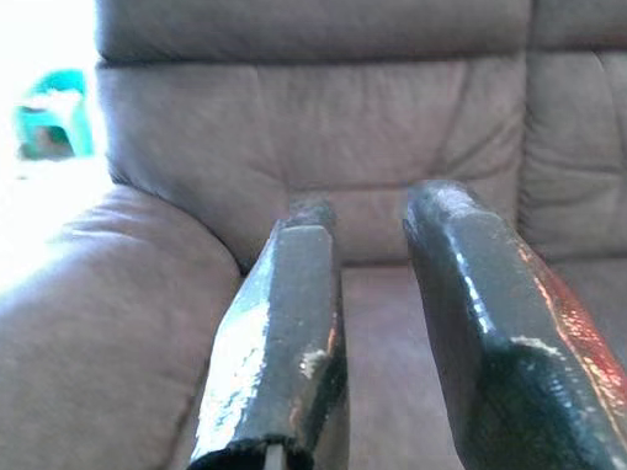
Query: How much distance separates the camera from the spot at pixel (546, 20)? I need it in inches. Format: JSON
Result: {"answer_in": 28.4}
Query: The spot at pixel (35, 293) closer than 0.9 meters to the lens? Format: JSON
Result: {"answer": true}
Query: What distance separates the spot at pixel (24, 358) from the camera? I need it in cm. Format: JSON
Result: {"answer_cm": 42.6}
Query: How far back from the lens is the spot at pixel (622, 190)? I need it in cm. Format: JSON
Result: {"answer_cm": 73.8}
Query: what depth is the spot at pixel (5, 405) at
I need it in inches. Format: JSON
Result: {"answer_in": 15.2}
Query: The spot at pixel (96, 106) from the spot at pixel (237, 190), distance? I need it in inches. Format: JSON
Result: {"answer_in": 10.4}
